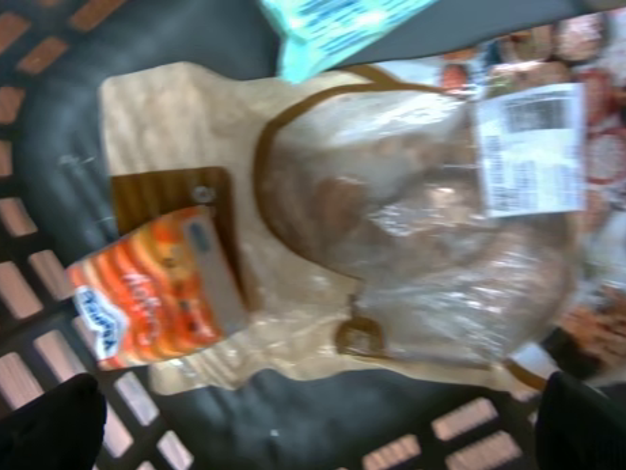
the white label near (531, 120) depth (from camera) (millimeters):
169
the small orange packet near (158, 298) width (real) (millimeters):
51
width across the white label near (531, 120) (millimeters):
38
